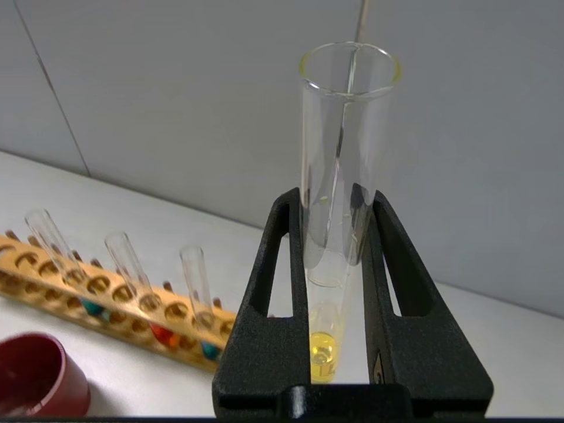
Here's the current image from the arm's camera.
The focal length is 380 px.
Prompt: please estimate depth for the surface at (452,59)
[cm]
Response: 32.4 centimeters

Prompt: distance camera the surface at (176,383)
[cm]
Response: 41.8 centimeters

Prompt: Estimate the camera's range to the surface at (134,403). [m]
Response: 0.402 meters

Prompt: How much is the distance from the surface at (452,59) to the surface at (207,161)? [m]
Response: 0.325 meters

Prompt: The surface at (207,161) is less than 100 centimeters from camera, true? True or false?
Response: true

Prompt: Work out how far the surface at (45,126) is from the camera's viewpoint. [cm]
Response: 59.5 centimeters

